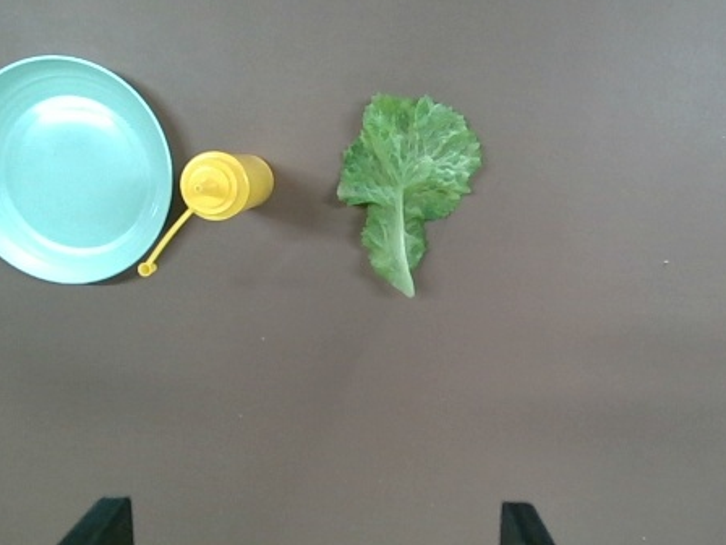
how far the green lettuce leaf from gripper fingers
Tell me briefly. I estimate 41.6 centimetres.
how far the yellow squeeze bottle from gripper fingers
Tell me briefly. I estimate 30.4 centimetres.
